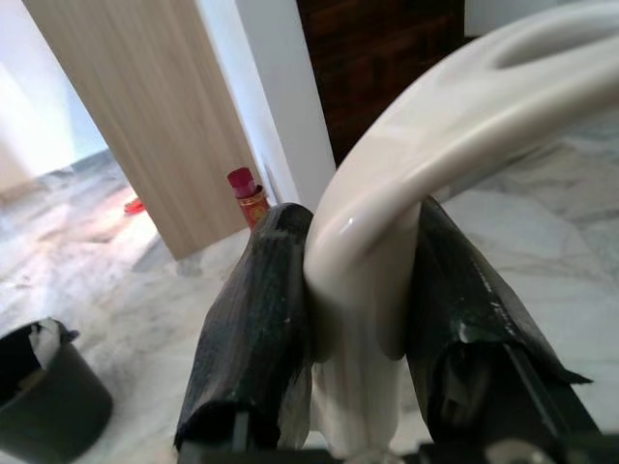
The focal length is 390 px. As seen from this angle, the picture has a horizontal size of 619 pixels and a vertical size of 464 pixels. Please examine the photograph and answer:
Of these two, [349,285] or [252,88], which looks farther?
[252,88]

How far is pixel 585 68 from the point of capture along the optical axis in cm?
6.3

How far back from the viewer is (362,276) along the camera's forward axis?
6.0cm

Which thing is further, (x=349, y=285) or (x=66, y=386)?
(x=66, y=386)

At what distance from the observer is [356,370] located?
0.253 feet

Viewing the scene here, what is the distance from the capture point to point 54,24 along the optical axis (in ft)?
3.565

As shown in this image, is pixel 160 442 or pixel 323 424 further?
pixel 160 442

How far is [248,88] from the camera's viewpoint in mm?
1047

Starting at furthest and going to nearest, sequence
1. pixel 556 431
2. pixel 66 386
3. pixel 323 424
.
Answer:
pixel 66 386
pixel 323 424
pixel 556 431

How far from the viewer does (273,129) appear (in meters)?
1.014

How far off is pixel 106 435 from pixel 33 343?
0.957 ft

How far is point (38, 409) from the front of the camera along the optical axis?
833 mm

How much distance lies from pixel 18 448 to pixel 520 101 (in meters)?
1.139

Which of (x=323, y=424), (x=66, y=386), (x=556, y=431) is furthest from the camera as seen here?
(x=66, y=386)

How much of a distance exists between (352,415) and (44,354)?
3.287ft

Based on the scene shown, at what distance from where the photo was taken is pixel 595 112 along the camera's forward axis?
6.4 centimetres

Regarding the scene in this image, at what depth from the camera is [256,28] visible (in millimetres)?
890

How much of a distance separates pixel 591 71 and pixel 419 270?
0.136ft

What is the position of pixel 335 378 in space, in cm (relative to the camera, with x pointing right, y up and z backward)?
(0.5, -3.1, -8.1)

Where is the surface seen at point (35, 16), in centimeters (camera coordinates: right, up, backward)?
(-74.0, 56.3, -105.7)

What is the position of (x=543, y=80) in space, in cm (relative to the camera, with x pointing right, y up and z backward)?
(3.9, 2.4, -6.5)

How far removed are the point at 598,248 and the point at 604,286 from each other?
135 mm

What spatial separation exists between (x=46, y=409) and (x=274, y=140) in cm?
81.0
